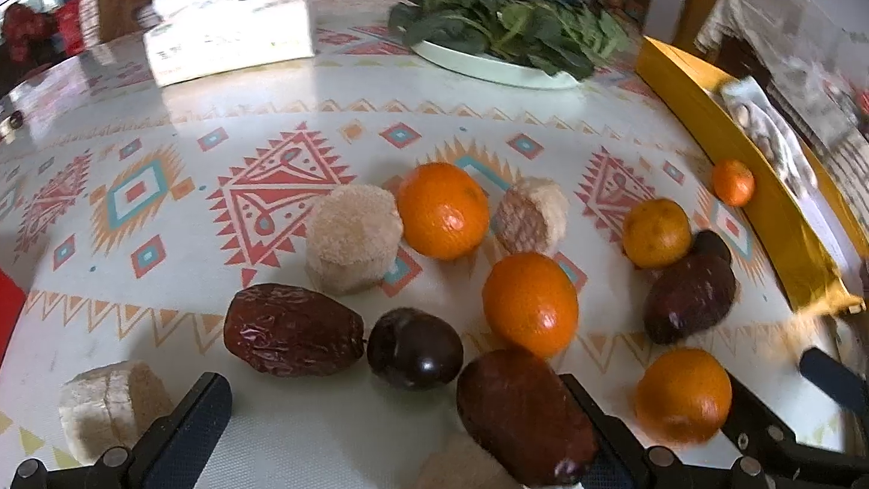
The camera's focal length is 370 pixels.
<question>For a 0.06 m opening, is the wrinkled date @ column 281, row 329 narrow enough?
(A) No
(B) Yes</question>
<answer>B</answer>
<question>Any idea how far the wrinkled date @ column 281, row 329 is from the orange @ column 528, row 294?
(A) 0.019 m
(B) 0.137 m
(C) 0.037 m
(D) 0.071 m</question>
<answer>D</answer>
